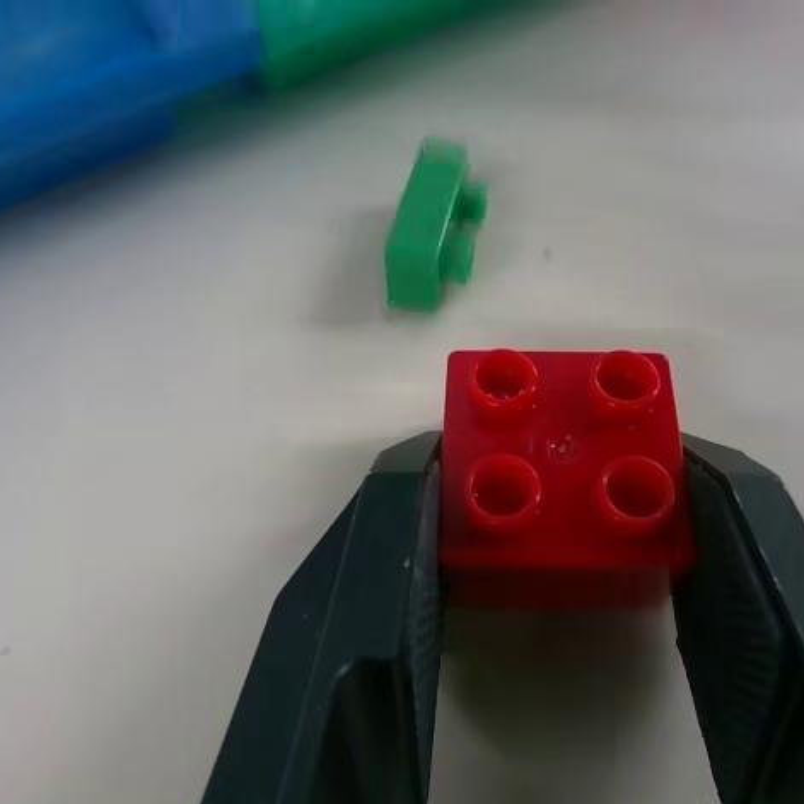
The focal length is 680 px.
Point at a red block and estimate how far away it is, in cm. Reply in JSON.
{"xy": [564, 495], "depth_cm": 8.6}
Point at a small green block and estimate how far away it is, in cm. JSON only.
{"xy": [442, 205], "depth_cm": 13.3}
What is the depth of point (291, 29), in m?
0.140
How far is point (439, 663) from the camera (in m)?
0.084
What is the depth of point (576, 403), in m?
0.094
